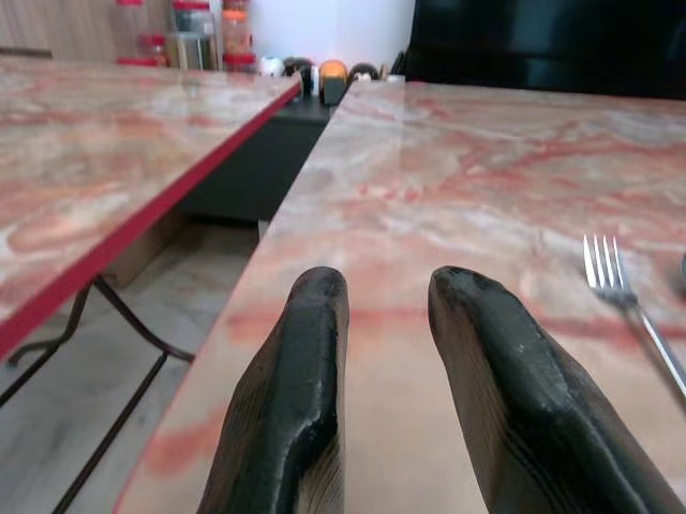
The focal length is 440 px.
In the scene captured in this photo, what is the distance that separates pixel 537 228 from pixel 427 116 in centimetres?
32.8

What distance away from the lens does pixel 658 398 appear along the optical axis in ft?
0.584

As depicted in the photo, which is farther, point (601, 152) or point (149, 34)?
point (149, 34)

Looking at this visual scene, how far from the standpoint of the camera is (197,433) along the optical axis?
15.8 centimetres

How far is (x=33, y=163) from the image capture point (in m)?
0.370

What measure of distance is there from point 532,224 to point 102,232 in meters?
0.289

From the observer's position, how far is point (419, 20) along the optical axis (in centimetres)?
115.3

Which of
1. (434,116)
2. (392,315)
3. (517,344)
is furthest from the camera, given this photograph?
(434,116)

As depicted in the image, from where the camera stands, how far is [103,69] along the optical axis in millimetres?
771

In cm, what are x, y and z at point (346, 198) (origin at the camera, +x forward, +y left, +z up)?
(33.8, -0.3, 4.4)

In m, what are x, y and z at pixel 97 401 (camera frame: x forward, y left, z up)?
(0.955, 0.540, -0.319)

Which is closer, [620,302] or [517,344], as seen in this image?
[517,344]

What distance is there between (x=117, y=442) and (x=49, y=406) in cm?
19.9

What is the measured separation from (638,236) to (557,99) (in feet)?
1.720

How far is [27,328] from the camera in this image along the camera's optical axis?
8.53 inches

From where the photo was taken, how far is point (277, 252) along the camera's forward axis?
263 millimetres

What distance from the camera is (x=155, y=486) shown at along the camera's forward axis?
14.2cm
